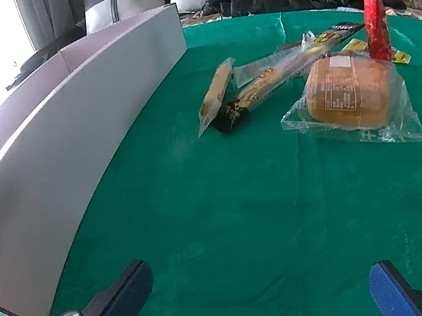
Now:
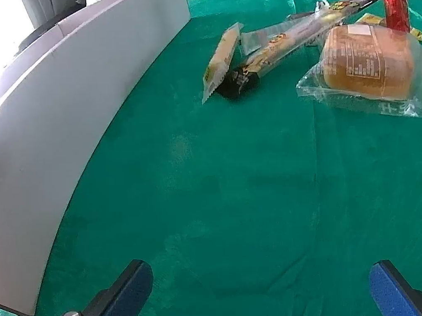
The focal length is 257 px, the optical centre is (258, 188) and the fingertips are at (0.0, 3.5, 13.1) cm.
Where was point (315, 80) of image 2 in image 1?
[298, 114]
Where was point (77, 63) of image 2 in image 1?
[84, 99]
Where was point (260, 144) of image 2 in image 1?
[249, 173]
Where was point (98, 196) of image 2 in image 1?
[106, 220]
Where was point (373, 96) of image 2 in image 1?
[350, 127]
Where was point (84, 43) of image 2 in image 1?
[89, 79]
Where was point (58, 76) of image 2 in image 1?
[67, 111]
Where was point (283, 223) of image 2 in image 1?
[269, 242]
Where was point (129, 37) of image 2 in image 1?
[130, 72]
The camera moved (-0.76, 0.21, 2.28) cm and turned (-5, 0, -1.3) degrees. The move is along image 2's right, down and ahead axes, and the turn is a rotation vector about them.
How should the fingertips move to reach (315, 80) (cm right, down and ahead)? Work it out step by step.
Match in image 1: (298, 114)
Lens distortion: too large to triangulate
Depth by eye ≈ 16.7 cm
Right of the camera ≈ 4.0 cm
Down from the camera ≈ -7.6 cm
From the fingertips = (right, down, depth) - fingertips = (4.0, -7.6, 16.7) - (0.0, 3.5, 13.1) = (4.0, -11.1, 3.6) cm
Between the fingers? no
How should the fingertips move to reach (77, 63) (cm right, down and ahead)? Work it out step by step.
Match in image 1: (84, 99)
Lens distortion: too large to triangulate
Depth by eye ≈ 15.9 cm
Right of the camera ≈ -15.4 cm
Down from the camera ≈ -10.6 cm
From the fingertips = (right, down, depth) - fingertips = (-15.4, -10.6, 15.9) - (0.0, 3.5, 13.1) = (-15.4, -14.1, 2.8) cm
Between the fingers? no
